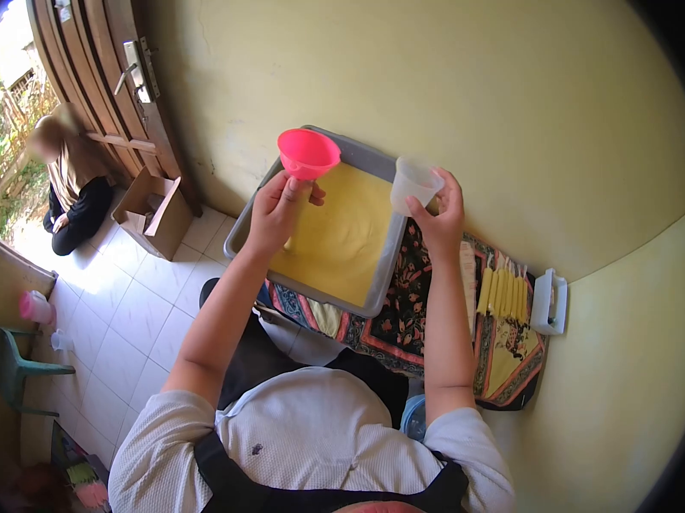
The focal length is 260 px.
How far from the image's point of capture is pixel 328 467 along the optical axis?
21.9 cm

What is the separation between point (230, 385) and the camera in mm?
522

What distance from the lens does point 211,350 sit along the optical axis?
37.3 centimetres

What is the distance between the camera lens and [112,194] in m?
1.182

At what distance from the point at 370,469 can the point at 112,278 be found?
153.3cm

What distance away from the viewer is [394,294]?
0.613m

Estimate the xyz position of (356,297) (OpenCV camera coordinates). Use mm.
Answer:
(30, 84, 540)

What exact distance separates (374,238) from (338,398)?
34.7 centimetres

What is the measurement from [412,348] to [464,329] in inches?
7.14

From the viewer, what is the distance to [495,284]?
2.248 feet

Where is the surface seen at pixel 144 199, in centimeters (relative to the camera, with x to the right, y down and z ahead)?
(-93.5, -27.8, 97.3)

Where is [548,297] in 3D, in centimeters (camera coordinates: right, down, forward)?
(67.5, 13.1, 65.6)

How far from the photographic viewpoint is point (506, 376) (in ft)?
2.030

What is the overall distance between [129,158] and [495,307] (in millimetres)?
1661

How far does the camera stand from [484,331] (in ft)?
2.122

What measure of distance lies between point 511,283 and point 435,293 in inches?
17.78

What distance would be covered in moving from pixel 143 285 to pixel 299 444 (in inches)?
49.51

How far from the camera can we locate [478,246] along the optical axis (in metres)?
0.736
